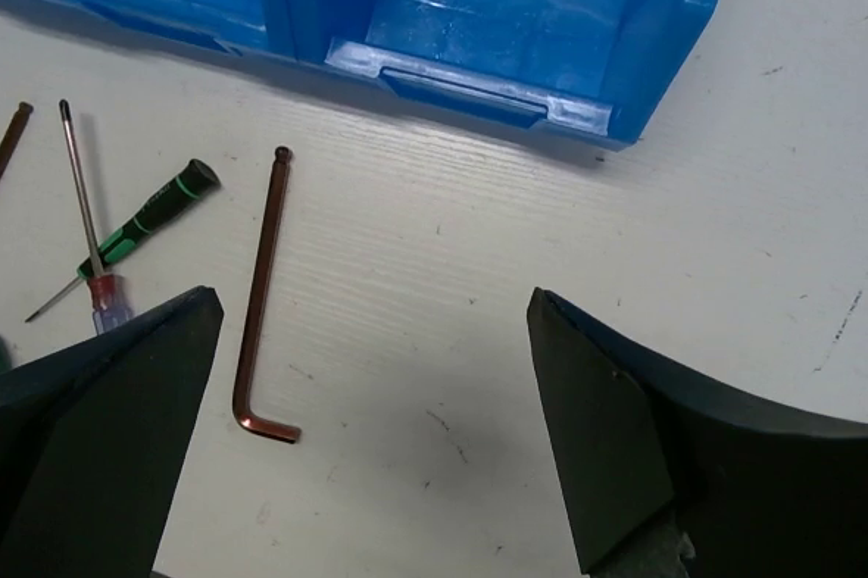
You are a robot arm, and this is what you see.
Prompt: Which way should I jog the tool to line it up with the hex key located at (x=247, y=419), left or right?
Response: Left

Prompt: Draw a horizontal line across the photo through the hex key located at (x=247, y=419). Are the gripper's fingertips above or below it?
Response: Above

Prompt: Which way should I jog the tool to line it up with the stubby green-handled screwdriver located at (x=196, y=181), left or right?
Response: Left

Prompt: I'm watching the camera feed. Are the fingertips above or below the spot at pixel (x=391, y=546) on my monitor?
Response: Above

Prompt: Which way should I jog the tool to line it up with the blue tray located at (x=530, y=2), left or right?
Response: Right

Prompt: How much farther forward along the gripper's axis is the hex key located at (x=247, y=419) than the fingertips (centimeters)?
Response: 4.2 cm

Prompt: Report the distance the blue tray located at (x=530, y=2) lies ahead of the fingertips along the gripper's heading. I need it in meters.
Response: 0.197 m

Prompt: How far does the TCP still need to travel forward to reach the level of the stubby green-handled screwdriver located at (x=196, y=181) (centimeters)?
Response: 13.5 cm

